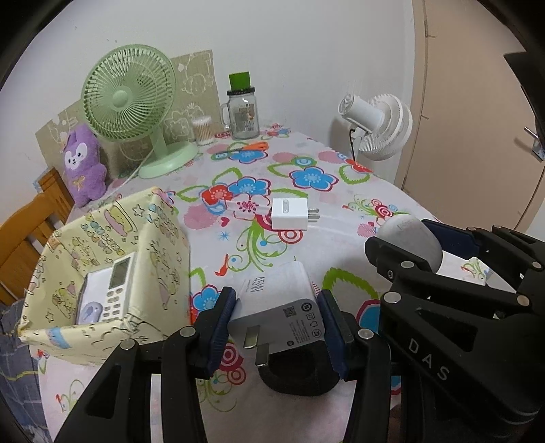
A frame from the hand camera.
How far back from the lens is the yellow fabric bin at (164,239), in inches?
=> Roughly 6.7 inches
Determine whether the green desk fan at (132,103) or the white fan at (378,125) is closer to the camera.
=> The green desk fan
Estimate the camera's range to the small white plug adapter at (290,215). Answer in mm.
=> Roughly 252 millimeters
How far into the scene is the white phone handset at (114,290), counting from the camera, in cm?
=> Roughly 18.5 centimeters
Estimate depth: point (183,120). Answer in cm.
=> Roughly 51.2 centimeters
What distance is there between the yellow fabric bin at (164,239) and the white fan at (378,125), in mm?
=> Roughly 774 millimeters
